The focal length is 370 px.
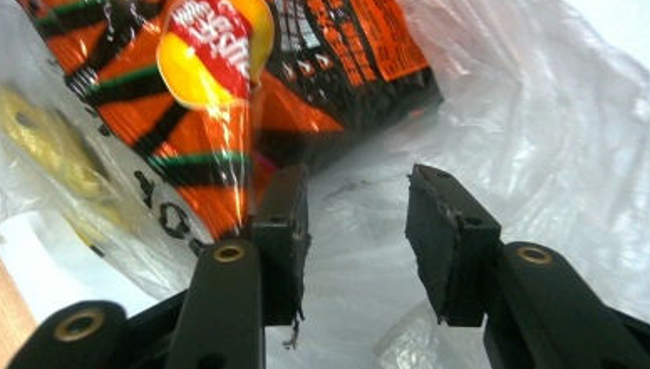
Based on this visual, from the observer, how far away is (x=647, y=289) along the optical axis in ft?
0.56

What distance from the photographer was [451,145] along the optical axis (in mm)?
209

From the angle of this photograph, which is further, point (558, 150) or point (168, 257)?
point (558, 150)

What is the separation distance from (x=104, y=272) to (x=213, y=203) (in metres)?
0.10

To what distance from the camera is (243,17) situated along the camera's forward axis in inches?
4.94

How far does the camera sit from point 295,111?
149mm

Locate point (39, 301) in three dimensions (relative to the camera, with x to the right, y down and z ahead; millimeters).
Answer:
(-126, 51, 159)

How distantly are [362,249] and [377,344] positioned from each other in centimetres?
4.1

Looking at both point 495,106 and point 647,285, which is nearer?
point 647,285

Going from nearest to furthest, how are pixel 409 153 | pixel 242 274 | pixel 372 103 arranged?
pixel 242 274 < pixel 372 103 < pixel 409 153

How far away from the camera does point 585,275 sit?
17.5cm

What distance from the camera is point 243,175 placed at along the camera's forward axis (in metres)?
0.11

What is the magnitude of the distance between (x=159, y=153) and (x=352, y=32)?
0.316 ft

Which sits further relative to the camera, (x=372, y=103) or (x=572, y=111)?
(x=572, y=111)

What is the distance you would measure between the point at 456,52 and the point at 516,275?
0.23 metres

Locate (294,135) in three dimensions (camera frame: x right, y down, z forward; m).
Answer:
(-0.013, -0.020, 0.150)

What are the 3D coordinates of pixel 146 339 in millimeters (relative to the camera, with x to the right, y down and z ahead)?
(-31, 27, 63)

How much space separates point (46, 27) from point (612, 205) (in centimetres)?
28.1

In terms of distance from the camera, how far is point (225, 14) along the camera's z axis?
0.13 meters

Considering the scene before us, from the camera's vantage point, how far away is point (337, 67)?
0.513 ft

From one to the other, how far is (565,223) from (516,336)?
15.5 centimetres

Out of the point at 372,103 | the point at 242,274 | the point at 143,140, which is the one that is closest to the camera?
the point at 242,274

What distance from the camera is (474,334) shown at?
0.490 ft
